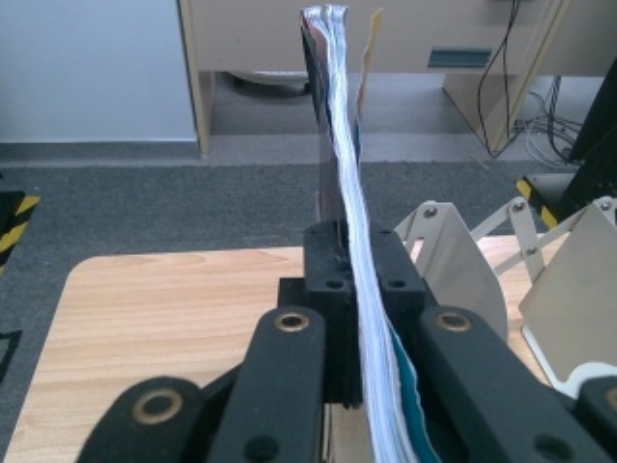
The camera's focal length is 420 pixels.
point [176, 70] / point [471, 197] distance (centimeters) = 112
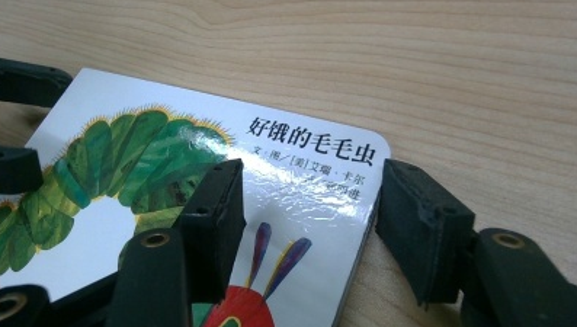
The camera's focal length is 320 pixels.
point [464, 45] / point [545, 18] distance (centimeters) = 3
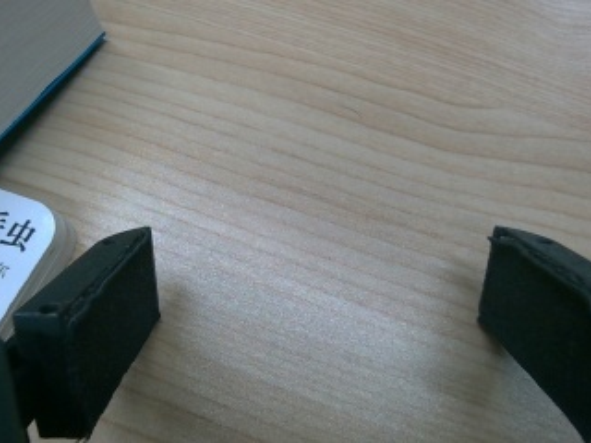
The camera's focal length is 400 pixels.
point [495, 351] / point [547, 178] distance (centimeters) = 5
